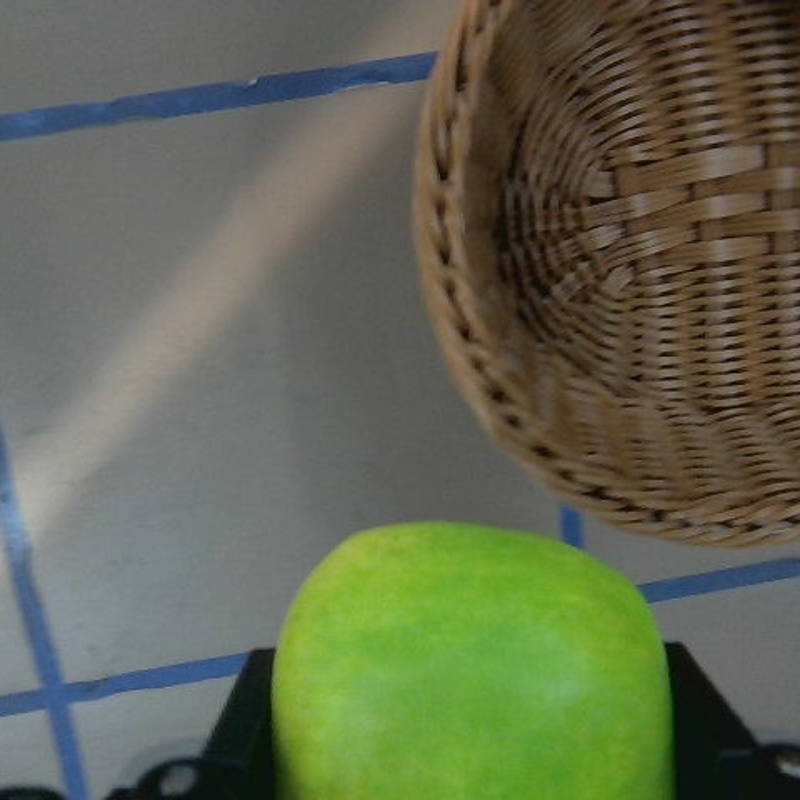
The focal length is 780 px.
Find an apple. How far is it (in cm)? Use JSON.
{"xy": [462, 662], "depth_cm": 12.5}
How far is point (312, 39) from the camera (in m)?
0.298
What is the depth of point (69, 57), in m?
0.292
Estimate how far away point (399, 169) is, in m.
0.309
